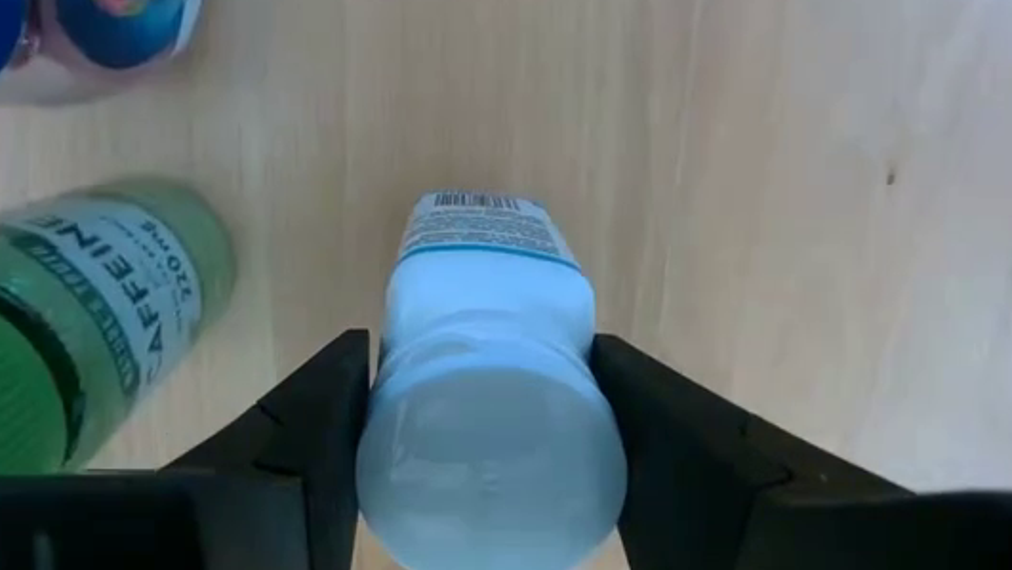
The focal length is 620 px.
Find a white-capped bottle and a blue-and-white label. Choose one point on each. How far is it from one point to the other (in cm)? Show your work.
White-capped bottle: at (490, 456), depth ≈ 8.7 cm
Blue-and-white label: at (464, 222), depth ≈ 12.1 cm
Difference across the image ≈ 3.5 cm
Depth difference = 12.1 - 8.7 = 3.4 cm
Straight-line distance = sqrt(difference across the image^2 + depth difference^2) = sqrt(3.5^2 + 3.4^2) = 4.9 cm
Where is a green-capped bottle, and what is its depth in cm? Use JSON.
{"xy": [12, 326], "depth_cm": 9.2}
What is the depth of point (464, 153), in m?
0.165
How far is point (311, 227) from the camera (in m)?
0.171
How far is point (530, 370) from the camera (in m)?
0.085
